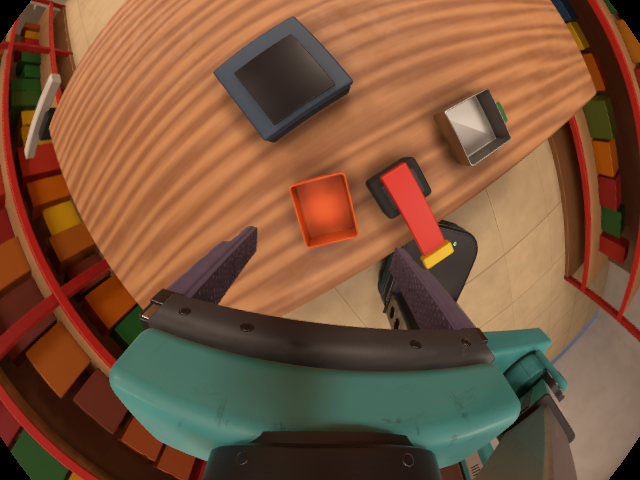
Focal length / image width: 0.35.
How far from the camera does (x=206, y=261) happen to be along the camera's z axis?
0.409 feet

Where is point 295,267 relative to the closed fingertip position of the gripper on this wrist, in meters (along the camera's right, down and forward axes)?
(-0.059, 0.052, 0.284)

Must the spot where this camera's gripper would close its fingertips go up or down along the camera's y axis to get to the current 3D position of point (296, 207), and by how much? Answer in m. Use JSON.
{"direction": "up", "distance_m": 0.066}

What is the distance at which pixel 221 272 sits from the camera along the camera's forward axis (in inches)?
5.03

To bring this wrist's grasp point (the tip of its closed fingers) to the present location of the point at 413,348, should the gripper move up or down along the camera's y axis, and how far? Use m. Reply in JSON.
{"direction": "down", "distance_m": 0.029}

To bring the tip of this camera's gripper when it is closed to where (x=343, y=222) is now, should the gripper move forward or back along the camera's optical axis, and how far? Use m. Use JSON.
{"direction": "forward", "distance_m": 0.244}

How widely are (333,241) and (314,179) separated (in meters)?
0.12

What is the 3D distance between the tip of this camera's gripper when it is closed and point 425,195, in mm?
267

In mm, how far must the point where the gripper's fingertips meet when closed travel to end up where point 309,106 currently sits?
249

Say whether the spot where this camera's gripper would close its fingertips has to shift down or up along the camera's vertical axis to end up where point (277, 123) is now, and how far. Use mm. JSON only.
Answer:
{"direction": "up", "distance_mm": 195}

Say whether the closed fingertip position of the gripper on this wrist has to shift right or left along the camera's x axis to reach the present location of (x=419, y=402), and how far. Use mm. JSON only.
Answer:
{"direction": "right", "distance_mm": 21}

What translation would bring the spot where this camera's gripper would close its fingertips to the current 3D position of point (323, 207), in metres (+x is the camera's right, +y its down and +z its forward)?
(0.002, -0.073, 0.235)

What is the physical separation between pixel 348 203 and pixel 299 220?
10.6cm

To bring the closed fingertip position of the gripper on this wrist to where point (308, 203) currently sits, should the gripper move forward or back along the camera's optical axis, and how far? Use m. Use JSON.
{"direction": "forward", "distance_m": 0.233}

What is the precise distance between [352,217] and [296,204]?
11.2 centimetres

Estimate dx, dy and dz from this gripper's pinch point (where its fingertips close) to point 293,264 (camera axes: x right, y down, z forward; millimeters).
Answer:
(-63, 45, 282)

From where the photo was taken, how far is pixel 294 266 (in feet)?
1.61

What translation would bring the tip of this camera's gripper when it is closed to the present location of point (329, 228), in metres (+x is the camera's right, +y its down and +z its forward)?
(0.014, -0.032, 0.249)

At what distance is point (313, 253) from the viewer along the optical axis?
480 millimetres

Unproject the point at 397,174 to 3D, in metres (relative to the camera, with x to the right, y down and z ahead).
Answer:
(0.127, -0.108, 0.347)
